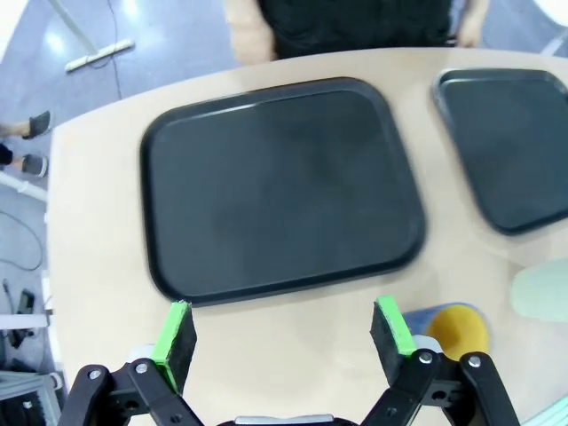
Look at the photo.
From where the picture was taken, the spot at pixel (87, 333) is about 36.6 centimeters away.
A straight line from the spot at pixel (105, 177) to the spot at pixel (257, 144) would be 22.7 centimeters long.
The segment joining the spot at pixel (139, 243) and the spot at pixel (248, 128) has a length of 20.9 centimeters.
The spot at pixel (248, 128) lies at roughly 41.5 centimeters from the camera.
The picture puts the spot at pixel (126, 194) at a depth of 40.6 centimeters.
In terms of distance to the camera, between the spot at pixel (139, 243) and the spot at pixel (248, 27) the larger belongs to the spot at pixel (248, 27).
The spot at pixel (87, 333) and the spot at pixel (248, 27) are 52.5 centimeters apart.
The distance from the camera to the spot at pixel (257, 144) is 40.9 centimeters.
